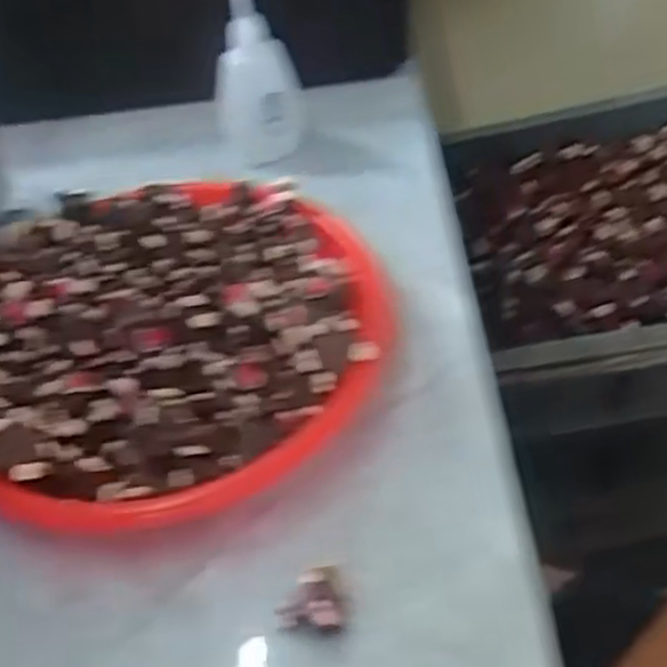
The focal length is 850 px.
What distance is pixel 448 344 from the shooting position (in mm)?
383

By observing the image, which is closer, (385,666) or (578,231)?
(385,666)

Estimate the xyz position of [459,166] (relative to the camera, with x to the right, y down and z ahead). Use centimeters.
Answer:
(16.0, -21.3, 107.6)

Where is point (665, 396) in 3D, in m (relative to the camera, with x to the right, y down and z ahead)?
(0.326, 0.062, 0.840)

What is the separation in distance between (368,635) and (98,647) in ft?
0.31

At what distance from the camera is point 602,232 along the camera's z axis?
1029 mm

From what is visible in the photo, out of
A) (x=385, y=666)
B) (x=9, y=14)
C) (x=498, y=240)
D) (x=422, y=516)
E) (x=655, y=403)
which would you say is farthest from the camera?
(x=498, y=240)

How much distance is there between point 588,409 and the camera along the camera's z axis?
834 millimetres

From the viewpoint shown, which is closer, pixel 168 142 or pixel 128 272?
pixel 128 272

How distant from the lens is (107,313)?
0.37 m

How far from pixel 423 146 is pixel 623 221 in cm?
62.5

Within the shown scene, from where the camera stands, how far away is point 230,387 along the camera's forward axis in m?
0.33

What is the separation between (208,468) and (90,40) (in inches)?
12.94

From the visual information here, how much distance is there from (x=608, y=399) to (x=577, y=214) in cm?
30.9

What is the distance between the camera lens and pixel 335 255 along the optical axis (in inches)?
15.13

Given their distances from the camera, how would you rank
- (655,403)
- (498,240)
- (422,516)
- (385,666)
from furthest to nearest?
(498,240) → (655,403) → (422,516) → (385,666)

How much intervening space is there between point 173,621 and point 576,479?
0.69 m

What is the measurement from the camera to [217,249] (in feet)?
1.27

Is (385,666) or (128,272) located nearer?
(385,666)

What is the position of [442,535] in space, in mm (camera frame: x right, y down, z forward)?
(40, 73, 313)

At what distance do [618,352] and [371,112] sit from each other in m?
0.39

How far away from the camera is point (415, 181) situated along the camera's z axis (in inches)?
18.52

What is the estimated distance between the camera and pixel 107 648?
0.30m
